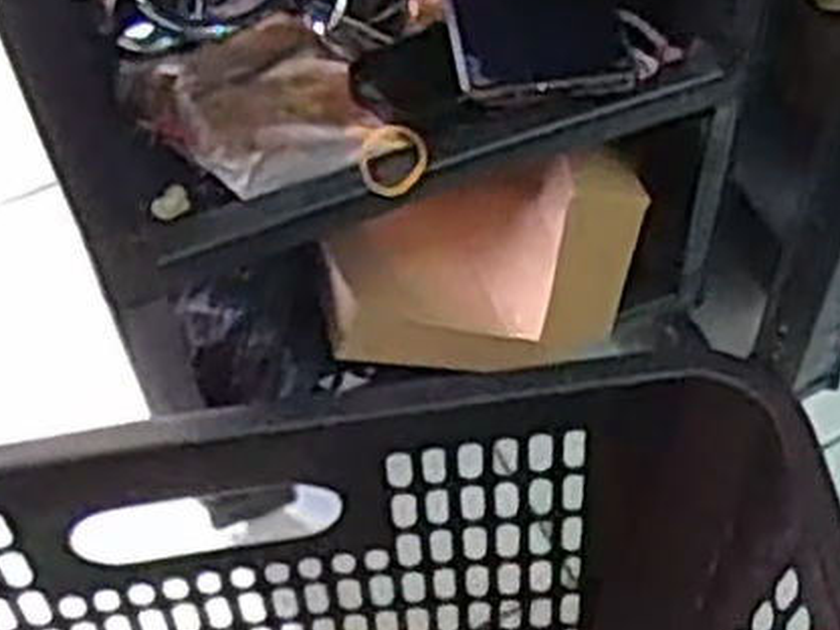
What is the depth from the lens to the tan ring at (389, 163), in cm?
58.9
